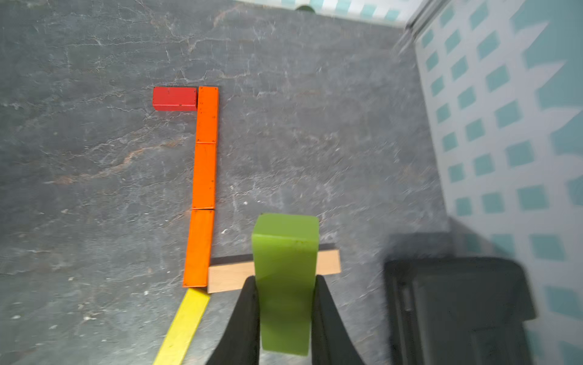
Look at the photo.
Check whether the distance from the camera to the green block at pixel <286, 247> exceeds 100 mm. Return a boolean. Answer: false
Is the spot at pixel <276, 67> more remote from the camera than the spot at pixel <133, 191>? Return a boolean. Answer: true
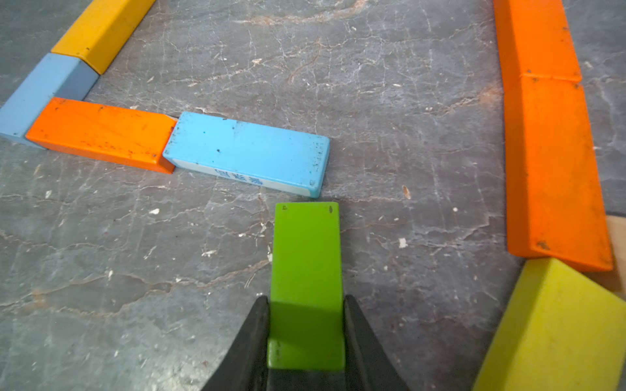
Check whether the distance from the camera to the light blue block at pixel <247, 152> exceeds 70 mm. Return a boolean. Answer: true
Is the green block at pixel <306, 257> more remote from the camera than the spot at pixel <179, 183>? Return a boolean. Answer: false
